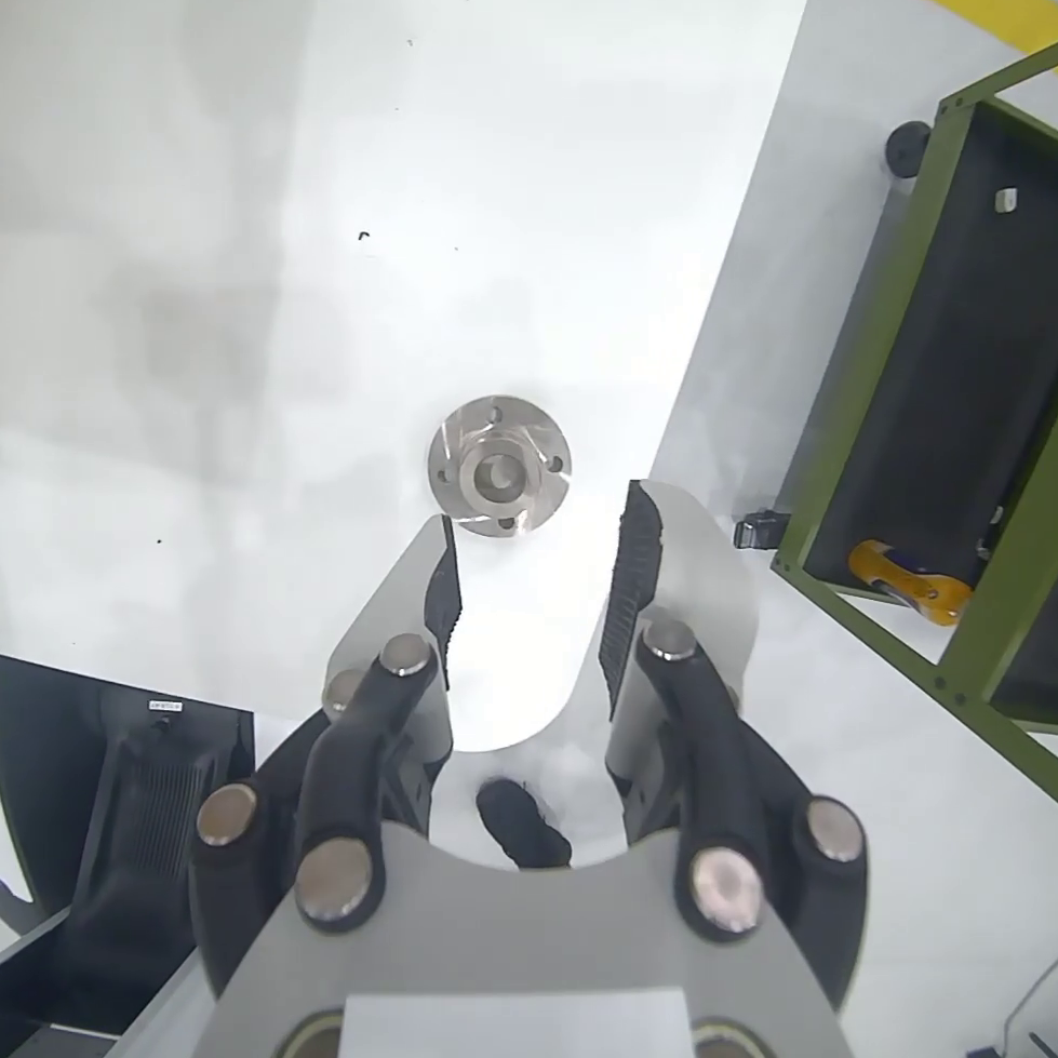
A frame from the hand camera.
> The round metal flange at [497, 458] — how wide is it in reality? Answer in a sentence.
It's about 5.6 centimetres across.
> Estimate depth: the round metal flange at [497, 458]. Answer in a sentence.
I'd estimate 19.6 centimetres.
